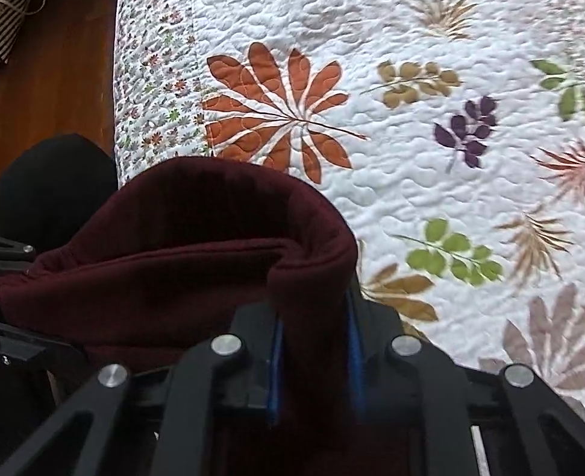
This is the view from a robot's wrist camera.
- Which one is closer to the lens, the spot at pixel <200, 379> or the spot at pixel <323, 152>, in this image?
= spot at pixel <200, 379>
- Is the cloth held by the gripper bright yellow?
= No, the cloth held by the gripper is dark maroon.
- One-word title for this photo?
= Folding
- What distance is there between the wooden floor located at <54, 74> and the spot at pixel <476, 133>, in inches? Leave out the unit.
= 50
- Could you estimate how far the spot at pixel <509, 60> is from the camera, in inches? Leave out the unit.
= 14
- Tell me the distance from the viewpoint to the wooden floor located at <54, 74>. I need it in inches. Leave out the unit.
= 38
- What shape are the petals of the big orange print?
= They are long, rounded ovals that spread out from a center.
